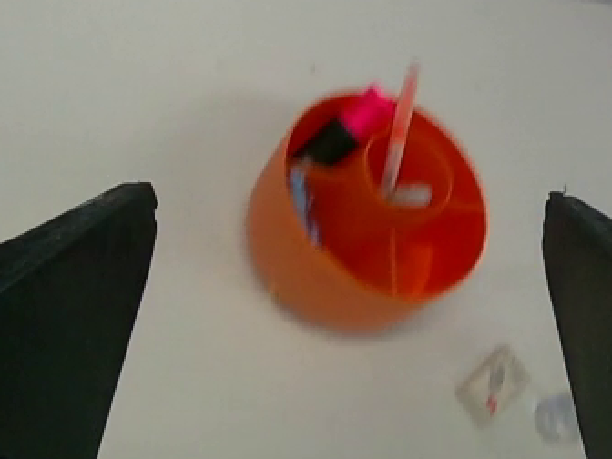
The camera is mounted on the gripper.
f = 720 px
How far does the TCP still need to travel forward to reach the level of the small white eraser in cm? Answer: Around 10.5 cm to go.
From the tips of the fingers, how far is it to the pink highlighter in cm? Answer: Approximately 32.5 cm.
The small white eraser, relative to the gripper: left side or right side? Answer: Easy: right.
